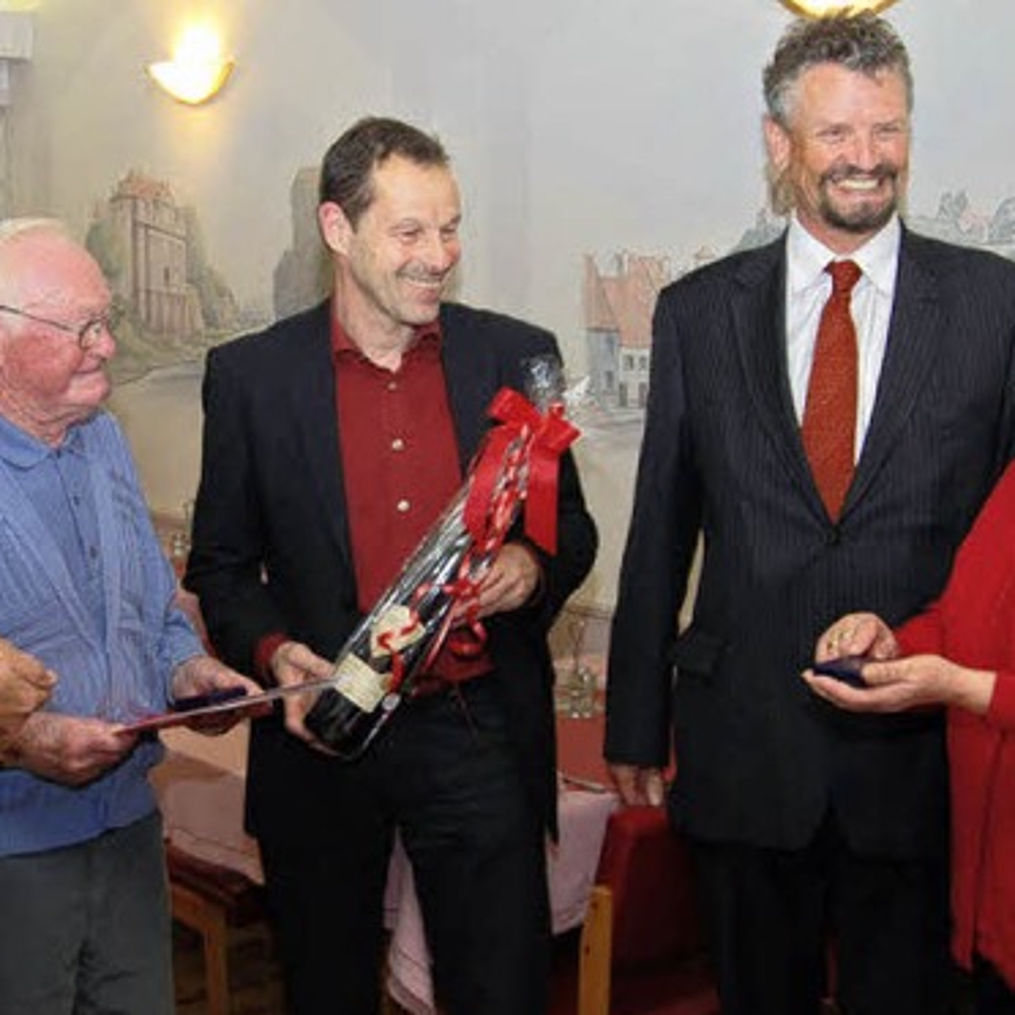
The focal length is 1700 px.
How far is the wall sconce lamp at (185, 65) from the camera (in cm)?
651.4
